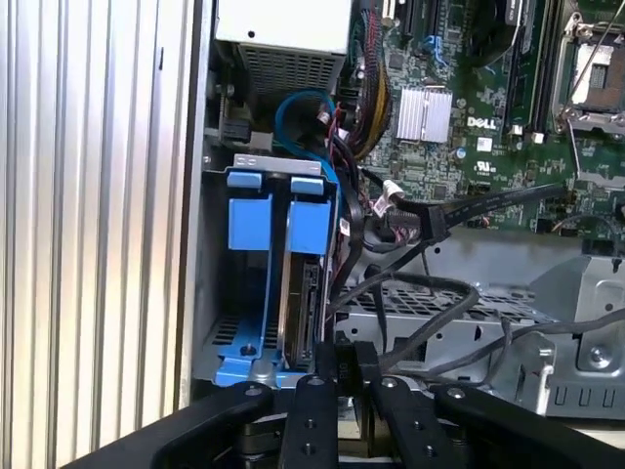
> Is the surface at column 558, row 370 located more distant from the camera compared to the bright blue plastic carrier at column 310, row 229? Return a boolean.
True
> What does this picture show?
A black robotic gripper reaches into an open computer case with a green circuit board, dark cables and blue plastic carriers, beside a ridged metallic surface.
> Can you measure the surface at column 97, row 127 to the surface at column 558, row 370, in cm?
41.7 centimetres.
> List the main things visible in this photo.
Circuit board, cables, blue plastic carriers, metal case, ridged metal panel, black gripper
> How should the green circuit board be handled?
By its edges, with power off and static precautions
